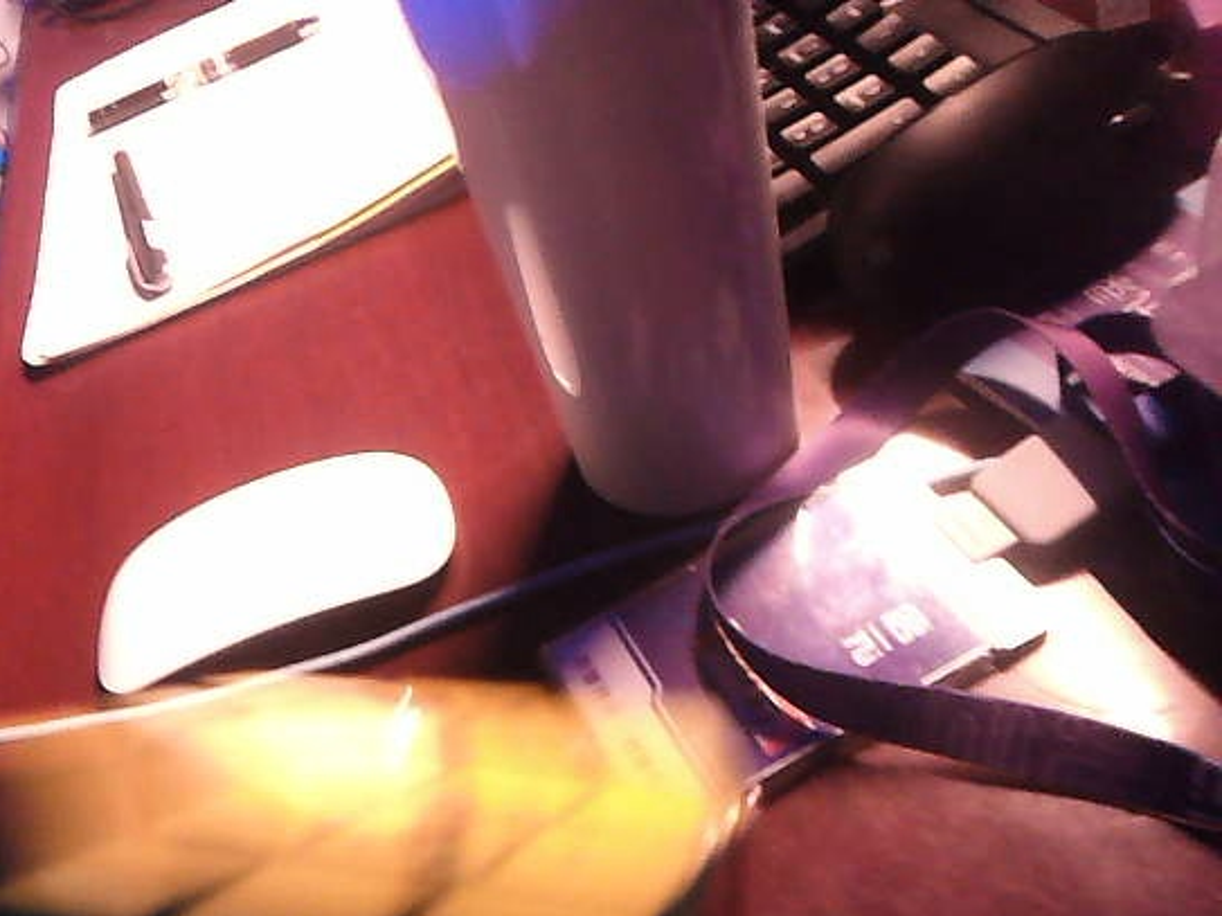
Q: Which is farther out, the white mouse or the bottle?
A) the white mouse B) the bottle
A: A)
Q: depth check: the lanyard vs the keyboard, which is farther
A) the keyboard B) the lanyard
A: A)
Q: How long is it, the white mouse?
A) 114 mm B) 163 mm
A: A)
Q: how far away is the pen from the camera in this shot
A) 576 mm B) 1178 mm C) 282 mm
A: A)
